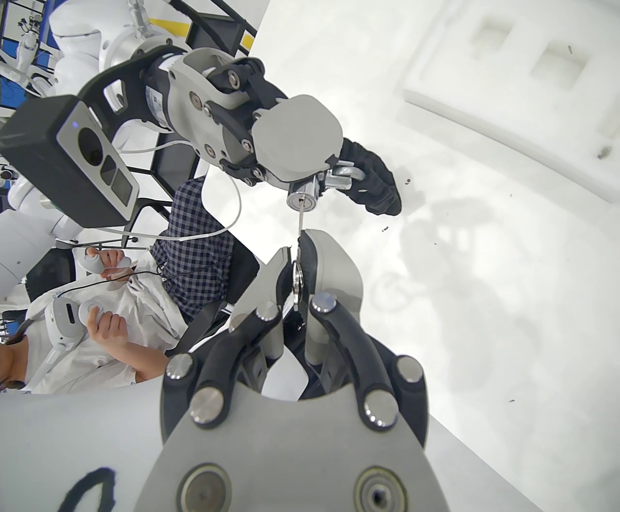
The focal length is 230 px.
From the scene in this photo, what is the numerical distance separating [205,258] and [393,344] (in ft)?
1.880

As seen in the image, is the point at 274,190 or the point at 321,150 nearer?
the point at 321,150

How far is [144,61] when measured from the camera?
0.155 metres

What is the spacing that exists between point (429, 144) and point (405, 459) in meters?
0.401

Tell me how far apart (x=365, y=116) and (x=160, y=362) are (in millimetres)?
795

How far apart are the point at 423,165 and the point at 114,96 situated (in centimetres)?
38.0

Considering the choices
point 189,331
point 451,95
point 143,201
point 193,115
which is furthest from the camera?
point 143,201

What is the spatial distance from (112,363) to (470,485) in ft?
2.882

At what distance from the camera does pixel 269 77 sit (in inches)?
19.42

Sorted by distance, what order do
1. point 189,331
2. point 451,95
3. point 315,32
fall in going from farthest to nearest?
point 189,331 → point 315,32 → point 451,95

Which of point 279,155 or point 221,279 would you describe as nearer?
point 279,155

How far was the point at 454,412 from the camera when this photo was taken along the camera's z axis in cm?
34.8

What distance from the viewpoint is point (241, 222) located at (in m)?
0.571

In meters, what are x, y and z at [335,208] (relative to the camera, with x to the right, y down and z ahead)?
(0.062, -0.072, 0.437)

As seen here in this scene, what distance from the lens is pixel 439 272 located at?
352mm

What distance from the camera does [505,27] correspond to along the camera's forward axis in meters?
0.255

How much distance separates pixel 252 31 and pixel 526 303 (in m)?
1.109

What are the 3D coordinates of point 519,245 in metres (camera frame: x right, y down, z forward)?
(0.297, -0.003, 0.296)

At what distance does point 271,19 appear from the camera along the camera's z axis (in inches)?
18.77

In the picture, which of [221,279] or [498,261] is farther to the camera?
[221,279]

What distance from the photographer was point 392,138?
373mm

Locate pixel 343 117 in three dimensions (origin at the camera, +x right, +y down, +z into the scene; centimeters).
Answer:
(7.5, -23.6, 41.4)

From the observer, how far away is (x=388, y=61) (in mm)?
364
